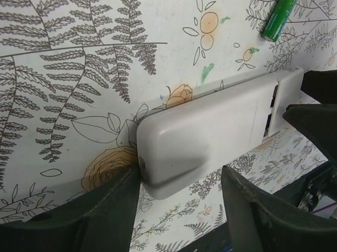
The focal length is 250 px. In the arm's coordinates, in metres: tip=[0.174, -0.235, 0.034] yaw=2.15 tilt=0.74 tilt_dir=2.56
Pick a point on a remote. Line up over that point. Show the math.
Remote: pixel (213, 132)
Where the gripper would land: (180, 170)
Offset right in the image ≈ 0.023 m
Offset up in the image ≈ 0.019 m
Image right, in the arm's axes = (cos(yaw), sin(yaw)) = (cos(2.15), sin(2.15)) = (-0.547, 0.837)
Image up, in the arm's axes = (-sin(yaw), cos(yaw)) = (-0.837, -0.547)
Move = offset right × image right + offset up × image up = 0.023 × (-0.547, 0.837) + 0.019 × (-0.837, -0.547) = (-0.028, 0.009) m
New position = tip + move = (0.174, -0.235) + (-0.028, 0.009) = (0.146, -0.226) m
Distance to move = √((-0.028)² + 0.009²) = 0.029 m
Lined up before moving (within 0.02 m)? 0.029 ≥ 0.02, so no
